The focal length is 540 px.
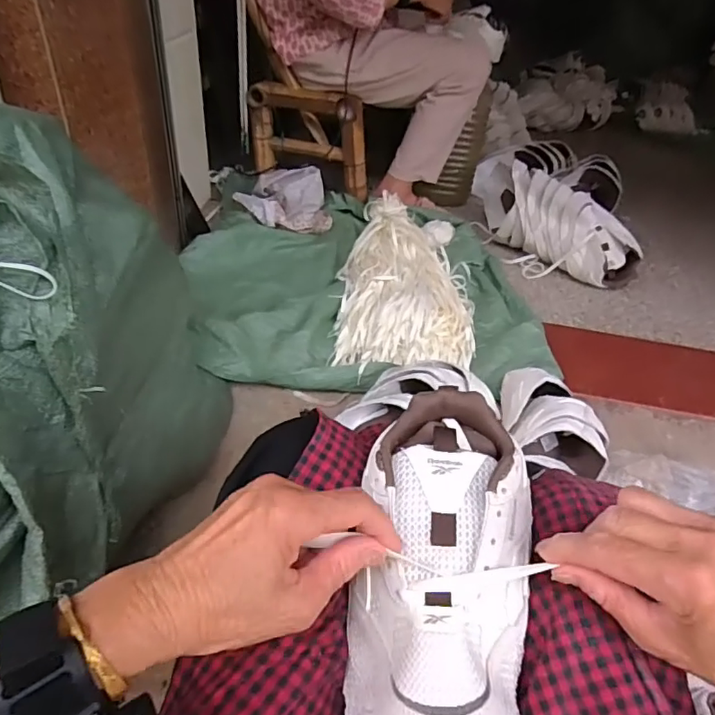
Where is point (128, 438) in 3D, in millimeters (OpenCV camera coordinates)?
(-288, 102, 681)

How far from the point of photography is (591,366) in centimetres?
105.2

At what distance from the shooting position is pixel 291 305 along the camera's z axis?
1.043m

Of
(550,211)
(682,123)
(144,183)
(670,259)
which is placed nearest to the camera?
(144,183)

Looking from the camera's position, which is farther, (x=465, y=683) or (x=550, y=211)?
(x=550, y=211)

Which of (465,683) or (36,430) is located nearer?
(465,683)

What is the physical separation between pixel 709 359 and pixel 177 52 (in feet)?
4.255

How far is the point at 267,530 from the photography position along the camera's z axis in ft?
0.879

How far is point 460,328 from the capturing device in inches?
40.81

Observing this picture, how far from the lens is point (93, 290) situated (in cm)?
61.3

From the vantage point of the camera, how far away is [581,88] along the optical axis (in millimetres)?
2092

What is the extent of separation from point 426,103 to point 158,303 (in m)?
0.882

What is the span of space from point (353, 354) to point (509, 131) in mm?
1212

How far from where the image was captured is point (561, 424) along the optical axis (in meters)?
0.794

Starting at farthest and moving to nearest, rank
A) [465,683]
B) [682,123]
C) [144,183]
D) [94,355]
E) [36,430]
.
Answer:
1. [682,123]
2. [144,183]
3. [94,355]
4. [36,430]
5. [465,683]

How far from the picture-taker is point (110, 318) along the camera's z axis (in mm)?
643

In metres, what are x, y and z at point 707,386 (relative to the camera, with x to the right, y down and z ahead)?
(0.661, 0.054, 1.025)

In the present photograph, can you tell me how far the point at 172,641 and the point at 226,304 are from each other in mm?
854

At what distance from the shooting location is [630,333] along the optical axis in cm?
113.2

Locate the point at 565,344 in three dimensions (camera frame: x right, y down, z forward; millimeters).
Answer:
(422, -27, 1102)

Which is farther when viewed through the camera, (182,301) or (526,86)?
(526,86)

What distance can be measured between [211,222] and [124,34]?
1.535 ft

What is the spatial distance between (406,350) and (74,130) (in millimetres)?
650
